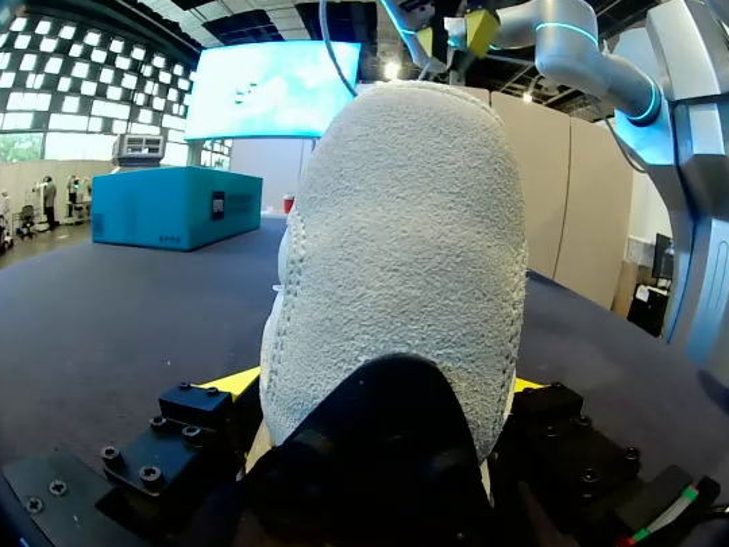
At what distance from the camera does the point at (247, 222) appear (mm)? 651 millimetres
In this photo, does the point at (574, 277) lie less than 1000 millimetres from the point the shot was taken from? no
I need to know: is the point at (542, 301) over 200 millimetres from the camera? yes
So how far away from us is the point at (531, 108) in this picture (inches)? 69.8 inches
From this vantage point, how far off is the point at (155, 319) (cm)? 18.5 centimetres
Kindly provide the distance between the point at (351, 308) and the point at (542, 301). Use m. 0.351 metres
